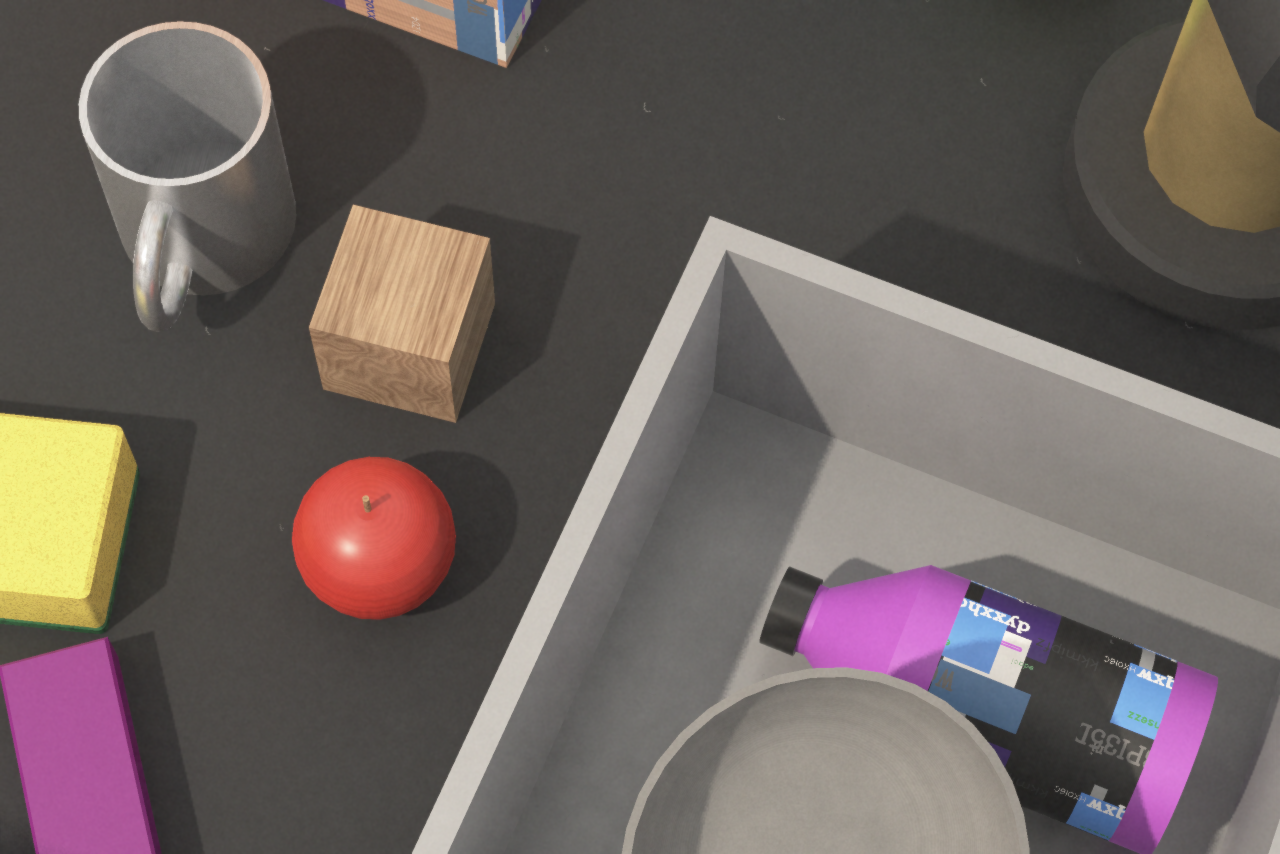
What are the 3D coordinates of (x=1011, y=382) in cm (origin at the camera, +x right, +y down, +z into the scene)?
(13.0, -1.6, 90.0)

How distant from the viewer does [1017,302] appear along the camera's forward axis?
3.371 feet

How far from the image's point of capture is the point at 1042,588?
974 millimetres

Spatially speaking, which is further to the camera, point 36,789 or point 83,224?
point 83,224

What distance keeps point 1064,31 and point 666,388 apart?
0.300 meters

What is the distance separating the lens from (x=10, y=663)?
93.4 centimetres

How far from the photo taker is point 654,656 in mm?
961

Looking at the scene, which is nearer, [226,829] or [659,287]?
[226,829]

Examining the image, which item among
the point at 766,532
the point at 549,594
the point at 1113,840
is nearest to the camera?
the point at 549,594

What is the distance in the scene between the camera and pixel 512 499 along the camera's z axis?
98.9cm

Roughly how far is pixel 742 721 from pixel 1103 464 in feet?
0.637

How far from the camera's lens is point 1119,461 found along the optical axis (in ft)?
3.016

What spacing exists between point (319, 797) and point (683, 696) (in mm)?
139

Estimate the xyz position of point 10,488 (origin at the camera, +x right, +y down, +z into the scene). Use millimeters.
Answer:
(-232, 23, 944)

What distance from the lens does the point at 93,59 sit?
1.068 meters

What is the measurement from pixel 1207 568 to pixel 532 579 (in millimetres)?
255

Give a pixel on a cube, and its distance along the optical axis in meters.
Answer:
(403, 313), 0.961 meters

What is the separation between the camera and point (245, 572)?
975 mm
